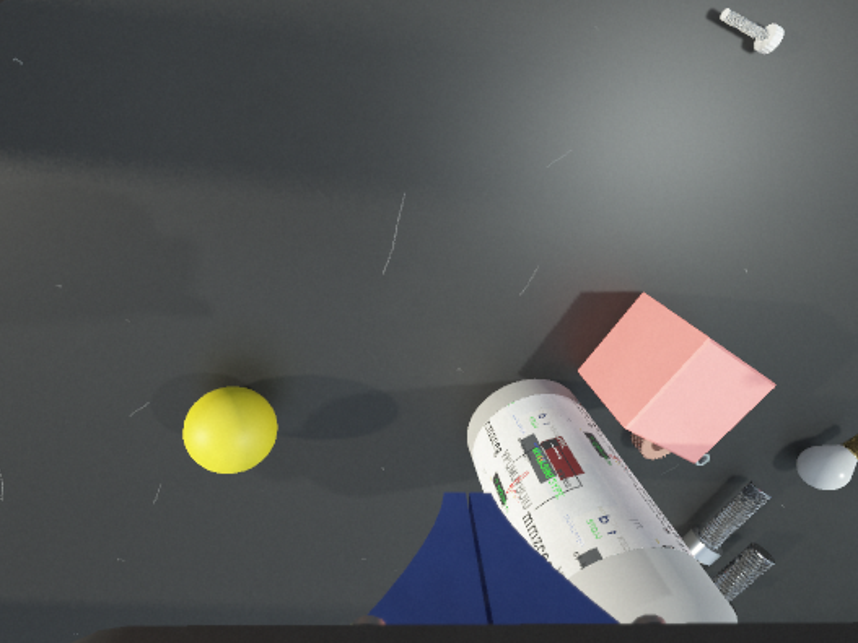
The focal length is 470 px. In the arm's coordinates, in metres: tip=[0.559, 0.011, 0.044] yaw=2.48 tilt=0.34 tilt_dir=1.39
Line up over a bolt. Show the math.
Bolt: pixel (761, 34)
Where the gripper would land: (408, 307)
Gap right in the picture: about 0.141 m
Gap up in the picture: about 0.111 m
Picture right, in the arm's axes = (cos(yaw), sin(yaw)) = (cos(2.48), sin(2.48)) = (-0.789, 0.614)
Picture up, in the arm's axes = (-sin(yaw), cos(yaw)) = (-0.614, -0.789)
Move = gap right * picture right + gap up * picture up = 0.141 * (-0.789, 0.614) + 0.111 * (-0.614, -0.789) = (-0.179, -0.001) m
New position = tip + move = (0.559, 0.011) + (-0.179, -0.001) = (0.380, 0.010) m
Distance to move = sqrt((-0.179)^2 + (-0.001)^2) = 0.179 m
Lined up already (within 0.02 m)? 0.179 >= 0.02, so no
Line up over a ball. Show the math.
Ball: pixel (230, 430)
Where the gripper would land: (408, 307)
Gap right in the picture: about -0.082 m
Gap up in the picture: about -0.036 m
Picture right, in the arm's axes = (cos(yaw), sin(yaw)) = (cos(2.48), sin(2.48)) = (-0.789, 0.614)
Picture up, in the arm's axes = (-sin(yaw), cos(yaw)) = (-0.614, -0.789)
Move = gap right * picture right + gap up * picture up = -0.082 * (-0.789, 0.614) + (-0.036) * (-0.614, -0.789) = (0.087, -0.022) m
New position = tip + move = (0.559, 0.011) + (0.087, -0.022) = (0.646, -0.011) m
Distance to move = sqrt(0.087^2 + (-0.022)^2) = 0.090 m
Lined up already (within 0.02 m)? 0.090 >= 0.02, so no
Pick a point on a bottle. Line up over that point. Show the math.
Bottle: pixel (586, 507)
Where the gripper would land: (408, 307)
Gap right in the picture: about 0.057 m
Gap up in the picture: about -0.049 m
Picture right, in the arm's axes = (cos(yaw), sin(yaw)) = (cos(2.48), sin(2.48)) = (-0.789, 0.614)
Picture up, in the arm's axes = (-sin(yaw), cos(yaw)) = (-0.614, -0.789)
Move = gap right * picture right + gap up * picture up = 0.057 * (-0.789, 0.614) + (-0.049) * (-0.614, -0.789) = (-0.015, 0.074) m
New position = tip + move = (0.559, 0.011) + (-0.015, 0.074) = (0.544, 0.085) m
Distance to move = sqrt((-0.015)^2 + 0.074^2) = 0.076 m
Lined up already (within 0.02 m)? 0.076 >= 0.02, so no
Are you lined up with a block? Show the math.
Block: pixel (671, 380)
Where the gripper would land: (408, 307)
Gap right in the picture: about 0.110 m
Gap up in the picture: about -0.019 m
Picture right, in the arm's axes = (cos(yaw), sin(yaw)) = (cos(2.48), sin(2.48)) = (-0.789, 0.614)
Picture up, in the arm's axes = (-sin(yaw), cos(yaw)) = (-0.614, -0.789)
Move = gap right * picture right + gap up * picture up = 0.110 * (-0.789, 0.614) + (-0.019) * (-0.614, -0.789) = (-0.075, 0.083) m
New position = tip + move = (0.559, 0.011) + (-0.075, 0.083) = (0.484, 0.094) m
Distance to move = sqrt((-0.075)^2 + 0.083^2) = 0.112 m
Lined up (within 0.02 m)? 0.112 >= 0.02, so no
